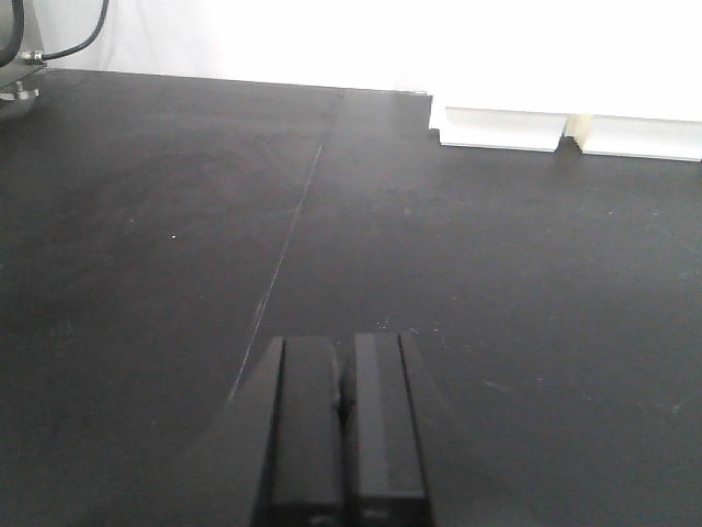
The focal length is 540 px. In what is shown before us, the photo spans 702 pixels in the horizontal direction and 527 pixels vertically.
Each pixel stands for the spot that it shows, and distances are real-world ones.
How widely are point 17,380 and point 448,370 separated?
0.813 ft

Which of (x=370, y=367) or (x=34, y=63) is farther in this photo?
(x=34, y=63)

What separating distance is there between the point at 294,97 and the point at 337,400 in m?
0.706

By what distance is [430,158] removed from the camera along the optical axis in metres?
0.589

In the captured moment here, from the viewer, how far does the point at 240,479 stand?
0.069 m

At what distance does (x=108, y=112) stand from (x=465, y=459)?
700mm

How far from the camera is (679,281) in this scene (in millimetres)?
413

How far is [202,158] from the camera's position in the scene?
57.2 centimetres

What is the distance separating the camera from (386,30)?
2.513 feet

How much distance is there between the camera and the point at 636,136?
0.585 meters

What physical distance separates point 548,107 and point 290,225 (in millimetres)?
306

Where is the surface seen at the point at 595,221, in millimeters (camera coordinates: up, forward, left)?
(15, 486, -227)

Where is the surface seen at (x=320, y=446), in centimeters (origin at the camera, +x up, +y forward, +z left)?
(-3.0, 8.0, 0.3)

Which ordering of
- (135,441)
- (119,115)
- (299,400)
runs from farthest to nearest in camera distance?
(119,115) → (135,441) → (299,400)

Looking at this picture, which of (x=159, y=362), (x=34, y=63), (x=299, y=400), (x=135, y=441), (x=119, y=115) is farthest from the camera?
(x=34, y=63)

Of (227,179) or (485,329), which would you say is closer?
(485,329)

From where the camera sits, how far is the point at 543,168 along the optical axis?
575 millimetres

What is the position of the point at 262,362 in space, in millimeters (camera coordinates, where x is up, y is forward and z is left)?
(-23, 101, 14)

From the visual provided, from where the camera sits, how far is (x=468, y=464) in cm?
7.3

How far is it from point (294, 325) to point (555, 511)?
179 millimetres

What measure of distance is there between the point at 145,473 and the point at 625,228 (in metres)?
0.421

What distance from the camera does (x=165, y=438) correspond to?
280 millimetres

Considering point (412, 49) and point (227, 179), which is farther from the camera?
point (412, 49)
